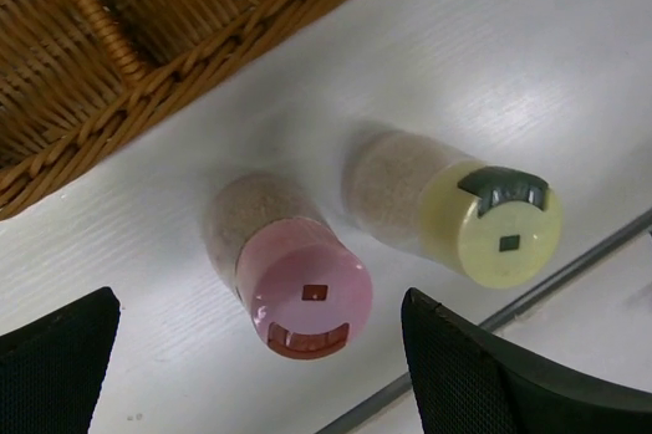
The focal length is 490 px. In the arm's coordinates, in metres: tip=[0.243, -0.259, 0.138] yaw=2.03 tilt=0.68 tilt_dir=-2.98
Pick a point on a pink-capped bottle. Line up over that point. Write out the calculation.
Pink-capped bottle: at (302, 287)
Spot straight below the gripper: (227, 243)
Offset right in the image ≈ 0.021 m
Offset up in the image ≈ -0.007 m
Image right, in the arm's axes = (cos(yaw), sin(yaw)) = (cos(2.03), sin(2.03)) = (-0.443, 0.896)
Image up, in the arm's axes = (-sin(yaw), cos(yaw)) = (-0.896, -0.443)
Move = offset right × image right + offset up × image up = 0.021 × (-0.443, 0.896) + (-0.007) × (-0.896, -0.443) = (-0.003, 0.022) m
Target = tip + move = (0.243, -0.259) + (-0.003, 0.022) = (0.240, -0.237) m
Distance to move = √((-0.003)² + 0.022²) = 0.022 m
Lined up before the move (within 0.02 m)? 0.022 ≥ 0.02, so no
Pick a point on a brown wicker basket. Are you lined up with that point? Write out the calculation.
Brown wicker basket: at (34, 54)
Spot straight below the gripper: (227, 243)
Offset right in the image ≈ -0.081 m
Offset up in the image ≈ 0.081 m
Image right, in the arm's axes = (cos(yaw), sin(yaw)) = (cos(2.03), sin(2.03)) = (-0.443, 0.896)
Image up, in the arm's axes = (-sin(yaw), cos(yaw)) = (-0.896, -0.443)
Move = offset right × image right + offset up × image up = -0.081 × (-0.443, 0.896) + 0.081 × (-0.896, -0.443) = (-0.037, -0.108) m
Target = tip + move = (0.243, -0.259) + (-0.037, -0.108) = (0.206, -0.367) m
Distance to move = √((-0.037)² + (-0.108)²) = 0.114 m
Lined up (within 0.02 m)? 0.114 ≥ 0.02, so no
